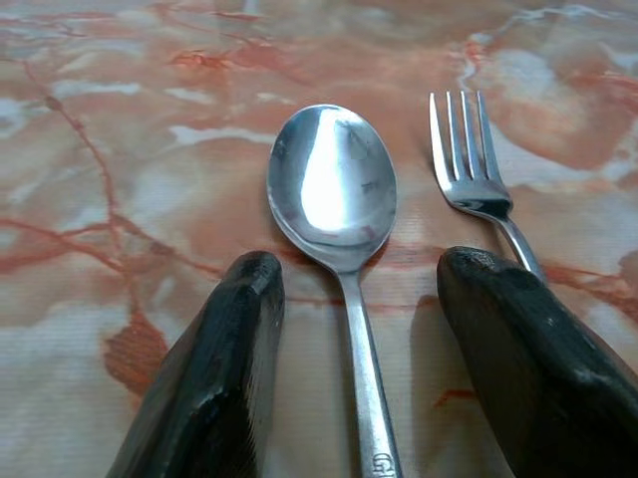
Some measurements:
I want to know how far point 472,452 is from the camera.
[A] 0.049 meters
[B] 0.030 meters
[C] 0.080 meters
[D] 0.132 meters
[C]

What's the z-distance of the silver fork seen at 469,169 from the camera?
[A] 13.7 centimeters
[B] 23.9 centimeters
[A]

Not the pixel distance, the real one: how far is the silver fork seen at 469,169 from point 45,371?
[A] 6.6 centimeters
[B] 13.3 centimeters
[B]

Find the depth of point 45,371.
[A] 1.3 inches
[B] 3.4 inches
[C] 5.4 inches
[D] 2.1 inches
[B]

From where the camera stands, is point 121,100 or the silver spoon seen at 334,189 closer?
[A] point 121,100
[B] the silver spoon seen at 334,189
[B]

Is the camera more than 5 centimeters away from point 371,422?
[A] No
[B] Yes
[B]

